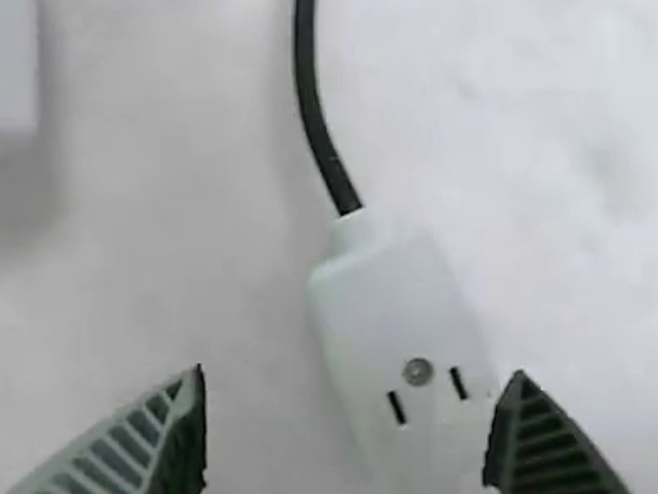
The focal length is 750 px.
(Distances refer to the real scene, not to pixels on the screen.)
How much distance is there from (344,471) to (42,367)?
0.240 ft

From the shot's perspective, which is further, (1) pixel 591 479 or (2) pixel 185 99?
(2) pixel 185 99

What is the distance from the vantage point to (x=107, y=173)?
0.17 meters

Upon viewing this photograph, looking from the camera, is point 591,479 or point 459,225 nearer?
point 591,479

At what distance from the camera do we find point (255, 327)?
0.17 metres

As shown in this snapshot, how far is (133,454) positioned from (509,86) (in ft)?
0.38

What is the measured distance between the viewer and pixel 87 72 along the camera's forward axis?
16.7cm

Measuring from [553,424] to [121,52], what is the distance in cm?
11.8

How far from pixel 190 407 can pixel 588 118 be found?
0.11 meters

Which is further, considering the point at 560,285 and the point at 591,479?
the point at 560,285

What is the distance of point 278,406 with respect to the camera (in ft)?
0.56

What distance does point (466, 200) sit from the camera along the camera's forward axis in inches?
6.87

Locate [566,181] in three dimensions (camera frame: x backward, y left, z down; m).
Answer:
(-0.176, -0.052, -0.014)

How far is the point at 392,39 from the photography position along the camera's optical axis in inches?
6.78

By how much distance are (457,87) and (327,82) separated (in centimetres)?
2.9

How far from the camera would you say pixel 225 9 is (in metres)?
0.17

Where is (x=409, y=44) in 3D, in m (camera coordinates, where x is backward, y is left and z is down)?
(-0.173, -0.018, -0.045)

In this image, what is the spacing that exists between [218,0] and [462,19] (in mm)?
55

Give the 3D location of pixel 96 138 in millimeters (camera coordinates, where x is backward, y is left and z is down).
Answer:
(-168, 53, -25)

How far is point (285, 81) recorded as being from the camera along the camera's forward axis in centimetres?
17.1

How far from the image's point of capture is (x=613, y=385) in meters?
0.18
